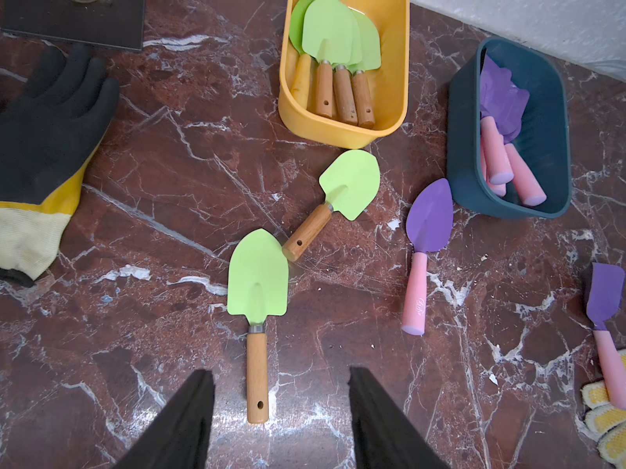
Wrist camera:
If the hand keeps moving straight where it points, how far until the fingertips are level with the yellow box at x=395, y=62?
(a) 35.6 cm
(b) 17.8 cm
a
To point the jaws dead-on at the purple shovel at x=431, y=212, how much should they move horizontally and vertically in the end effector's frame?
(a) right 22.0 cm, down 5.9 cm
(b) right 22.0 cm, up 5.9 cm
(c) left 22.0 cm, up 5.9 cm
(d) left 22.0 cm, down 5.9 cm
a
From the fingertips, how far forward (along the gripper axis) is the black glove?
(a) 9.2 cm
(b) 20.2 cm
b
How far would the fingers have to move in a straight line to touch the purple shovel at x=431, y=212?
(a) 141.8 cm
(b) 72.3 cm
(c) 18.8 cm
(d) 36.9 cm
d
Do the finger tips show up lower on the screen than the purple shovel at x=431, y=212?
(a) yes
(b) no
a
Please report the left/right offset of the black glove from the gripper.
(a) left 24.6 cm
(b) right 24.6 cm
a
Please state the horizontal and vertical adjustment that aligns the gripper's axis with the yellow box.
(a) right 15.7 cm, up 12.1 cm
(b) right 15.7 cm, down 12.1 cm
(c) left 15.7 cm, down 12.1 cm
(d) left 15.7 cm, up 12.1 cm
a
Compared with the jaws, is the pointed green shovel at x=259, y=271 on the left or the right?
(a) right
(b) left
b
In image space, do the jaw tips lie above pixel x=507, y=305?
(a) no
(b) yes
a
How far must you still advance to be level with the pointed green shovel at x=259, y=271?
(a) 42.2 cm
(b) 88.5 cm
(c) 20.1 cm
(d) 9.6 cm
c
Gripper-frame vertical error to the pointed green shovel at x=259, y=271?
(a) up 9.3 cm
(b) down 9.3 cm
b
